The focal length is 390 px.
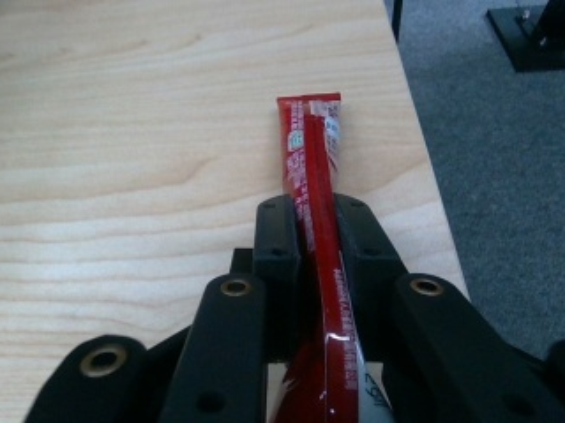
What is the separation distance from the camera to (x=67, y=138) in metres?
0.183

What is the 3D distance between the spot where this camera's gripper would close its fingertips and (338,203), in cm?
1.7

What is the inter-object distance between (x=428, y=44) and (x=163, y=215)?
3.985 feet

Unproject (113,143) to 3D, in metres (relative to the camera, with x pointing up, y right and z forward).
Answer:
(0.032, -0.079, 0.178)

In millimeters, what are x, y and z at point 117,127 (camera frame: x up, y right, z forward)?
(41, -80, 184)

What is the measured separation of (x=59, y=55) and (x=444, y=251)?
0.235 m

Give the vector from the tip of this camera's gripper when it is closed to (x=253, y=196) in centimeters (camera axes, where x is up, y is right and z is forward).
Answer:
(1.2, -1.7, 4.2)

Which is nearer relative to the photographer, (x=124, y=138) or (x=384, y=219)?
(x=384, y=219)

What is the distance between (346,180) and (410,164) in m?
0.027

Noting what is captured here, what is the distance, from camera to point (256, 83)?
19.3 centimetres

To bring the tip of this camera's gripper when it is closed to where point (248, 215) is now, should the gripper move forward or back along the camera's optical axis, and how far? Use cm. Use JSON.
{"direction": "forward", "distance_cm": 3.7}

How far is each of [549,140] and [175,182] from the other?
3.335 feet

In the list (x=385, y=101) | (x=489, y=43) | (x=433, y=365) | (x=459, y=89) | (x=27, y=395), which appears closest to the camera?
(x=433, y=365)

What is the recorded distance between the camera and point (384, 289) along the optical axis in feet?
0.254

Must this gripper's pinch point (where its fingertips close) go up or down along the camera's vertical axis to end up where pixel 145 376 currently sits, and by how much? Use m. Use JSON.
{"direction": "down", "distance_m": 0.019}

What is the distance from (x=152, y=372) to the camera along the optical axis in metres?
0.062

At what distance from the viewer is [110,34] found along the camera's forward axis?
232 millimetres

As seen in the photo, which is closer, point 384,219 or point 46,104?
point 384,219

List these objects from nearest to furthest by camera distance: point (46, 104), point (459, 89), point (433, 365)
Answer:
point (433, 365) < point (46, 104) < point (459, 89)

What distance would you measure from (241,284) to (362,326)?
27mm

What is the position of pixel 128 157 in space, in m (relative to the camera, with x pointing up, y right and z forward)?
(0.024, -0.070, 0.172)

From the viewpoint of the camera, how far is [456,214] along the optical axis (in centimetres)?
82.0

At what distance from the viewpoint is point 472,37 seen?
1.152 m

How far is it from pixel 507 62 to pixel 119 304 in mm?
1244

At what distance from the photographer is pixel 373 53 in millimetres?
198

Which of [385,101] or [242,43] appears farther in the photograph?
[242,43]

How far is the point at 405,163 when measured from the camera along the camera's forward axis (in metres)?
0.157
